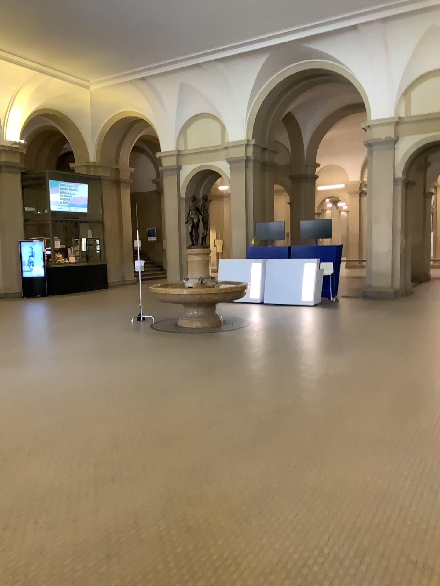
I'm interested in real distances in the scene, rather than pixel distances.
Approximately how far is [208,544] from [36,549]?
2.95ft

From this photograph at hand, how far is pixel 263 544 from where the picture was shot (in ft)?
8.38

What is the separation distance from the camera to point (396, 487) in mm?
3102

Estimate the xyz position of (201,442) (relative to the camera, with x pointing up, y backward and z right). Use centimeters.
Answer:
(-124, -387, -14)

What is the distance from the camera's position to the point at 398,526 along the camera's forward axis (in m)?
2.69

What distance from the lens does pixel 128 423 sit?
4281 millimetres

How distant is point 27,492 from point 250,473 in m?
1.46

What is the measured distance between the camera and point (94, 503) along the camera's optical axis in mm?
2988

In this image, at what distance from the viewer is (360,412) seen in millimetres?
4406

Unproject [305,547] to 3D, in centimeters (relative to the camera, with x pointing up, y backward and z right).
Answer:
(-136, -253, 45)

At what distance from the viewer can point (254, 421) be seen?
4270 mm

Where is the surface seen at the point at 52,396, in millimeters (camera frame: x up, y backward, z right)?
(-1121, -4977, -1701)

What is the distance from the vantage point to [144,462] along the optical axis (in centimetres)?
354

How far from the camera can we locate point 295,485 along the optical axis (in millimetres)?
3170
